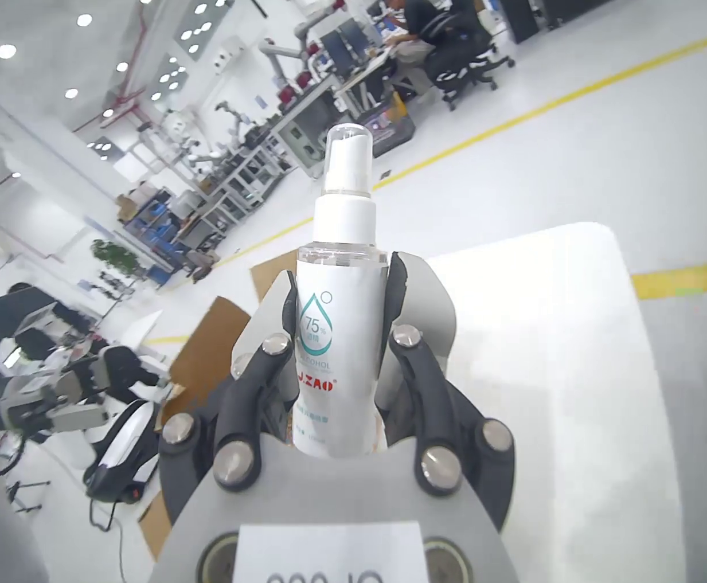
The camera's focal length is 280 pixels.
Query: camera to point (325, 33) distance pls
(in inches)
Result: 93.3 inches
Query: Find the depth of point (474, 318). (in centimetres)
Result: 45.8 centimetres
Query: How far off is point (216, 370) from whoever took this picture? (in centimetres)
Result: 44.6 centimetres
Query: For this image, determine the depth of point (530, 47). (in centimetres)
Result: 220.8 centimetres
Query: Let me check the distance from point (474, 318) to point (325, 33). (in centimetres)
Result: 318.1 centimetres
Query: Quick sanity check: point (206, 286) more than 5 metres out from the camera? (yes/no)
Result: no
